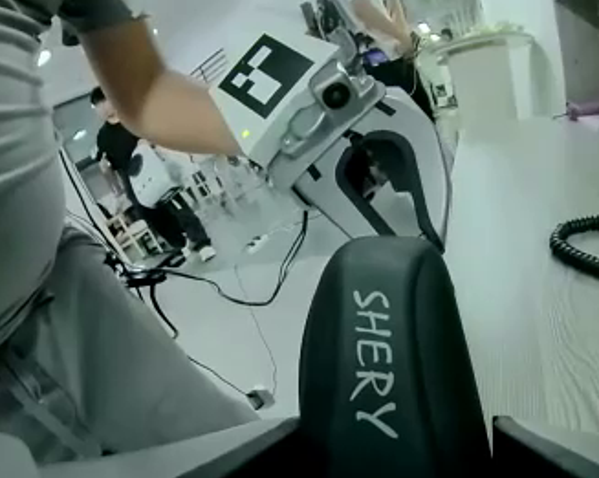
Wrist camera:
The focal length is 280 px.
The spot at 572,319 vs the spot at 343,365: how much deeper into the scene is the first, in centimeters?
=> That's about 2.1cm.
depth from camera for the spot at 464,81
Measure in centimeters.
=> About 106.4cm.
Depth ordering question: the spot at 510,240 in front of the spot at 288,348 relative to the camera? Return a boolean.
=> True
